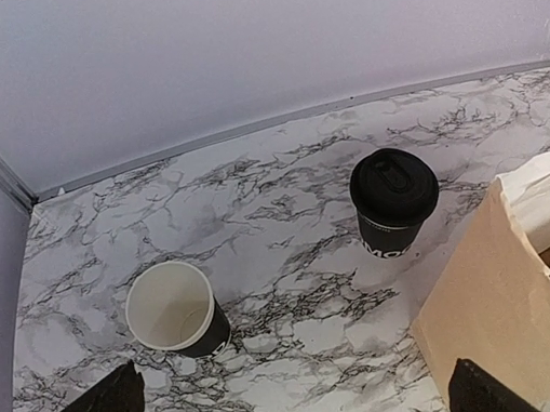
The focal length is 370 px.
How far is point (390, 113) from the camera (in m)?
0.568
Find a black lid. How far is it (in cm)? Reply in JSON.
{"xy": [394, 188], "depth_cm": 33.7}
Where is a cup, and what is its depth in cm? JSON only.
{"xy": [173, 310], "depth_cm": 32.9}
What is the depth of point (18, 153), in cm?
52.3
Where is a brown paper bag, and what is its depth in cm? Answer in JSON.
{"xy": [495, 310], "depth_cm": 17.1}
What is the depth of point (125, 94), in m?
0.509
